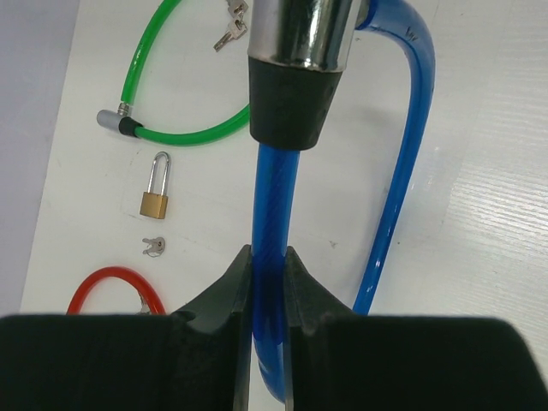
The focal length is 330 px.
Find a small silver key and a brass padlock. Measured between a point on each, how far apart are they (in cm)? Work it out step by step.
Small silver key: pixel (236, 29), depth ≈ 33.0 cm
Brass padlock: pixel (155, 203), depth ≈ 36.1 cm
Difference in the image plane ≈ 19.6 cm
Depth difference = 36.1 − 33.0 = 3.1 cm
Distance = √(difference in the image plane² + depth difference²) = √(19.6² + 3.1²) = 19.8 cm
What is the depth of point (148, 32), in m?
0.377
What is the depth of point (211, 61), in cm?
34.7
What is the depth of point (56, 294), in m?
0.456
